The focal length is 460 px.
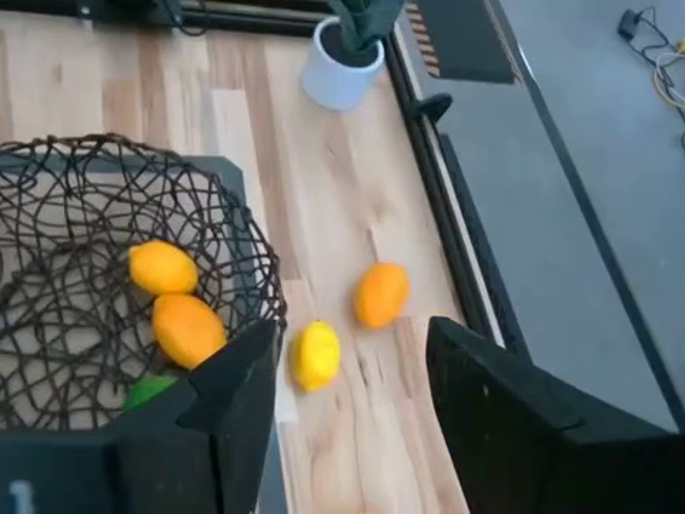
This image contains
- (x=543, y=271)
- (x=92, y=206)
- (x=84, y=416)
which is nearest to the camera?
(x=84, y=416)

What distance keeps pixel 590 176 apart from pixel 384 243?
193.2 cm

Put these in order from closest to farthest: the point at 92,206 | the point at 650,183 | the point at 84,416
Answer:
the point at 84,416 → the point at 92,206 → the point at 650,183

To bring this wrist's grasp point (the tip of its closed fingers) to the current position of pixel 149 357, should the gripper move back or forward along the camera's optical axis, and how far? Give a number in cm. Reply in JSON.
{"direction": "forward", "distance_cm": 32.3}

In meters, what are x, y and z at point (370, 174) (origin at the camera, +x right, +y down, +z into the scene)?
(0.036, -0.109, 0.625)

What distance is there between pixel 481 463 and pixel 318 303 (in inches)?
17.59

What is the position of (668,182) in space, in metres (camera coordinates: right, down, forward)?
(1.566, -0.362, 2.346)

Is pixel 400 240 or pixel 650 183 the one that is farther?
pixel 650 183

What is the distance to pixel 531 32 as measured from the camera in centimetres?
251.6

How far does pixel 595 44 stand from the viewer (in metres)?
2.68

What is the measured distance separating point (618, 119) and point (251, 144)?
96.63 inches

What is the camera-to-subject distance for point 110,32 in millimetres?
575

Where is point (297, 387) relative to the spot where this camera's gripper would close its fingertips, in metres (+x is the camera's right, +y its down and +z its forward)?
(-0.049, 0.116, 0.368)

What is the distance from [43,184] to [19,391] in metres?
0.21

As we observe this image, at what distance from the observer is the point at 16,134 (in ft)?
1.57

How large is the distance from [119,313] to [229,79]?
1.133 feet

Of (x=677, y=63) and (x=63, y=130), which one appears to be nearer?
(x=63, y=130)

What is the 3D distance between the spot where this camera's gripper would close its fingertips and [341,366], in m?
0.41

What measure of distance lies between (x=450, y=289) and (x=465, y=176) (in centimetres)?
137.6

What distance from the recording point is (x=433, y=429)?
510mm

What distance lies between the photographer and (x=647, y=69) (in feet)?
8.98

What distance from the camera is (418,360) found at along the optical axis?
0.54 metres

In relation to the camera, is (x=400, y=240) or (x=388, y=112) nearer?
(x=400, y=240)

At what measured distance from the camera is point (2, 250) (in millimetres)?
427

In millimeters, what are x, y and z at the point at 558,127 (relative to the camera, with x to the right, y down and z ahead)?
(1006, -605, 2246)

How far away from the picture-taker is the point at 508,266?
1763 millimetres

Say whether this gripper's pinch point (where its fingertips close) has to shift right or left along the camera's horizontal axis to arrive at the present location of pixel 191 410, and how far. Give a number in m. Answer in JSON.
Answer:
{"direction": "left", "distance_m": 0.023}
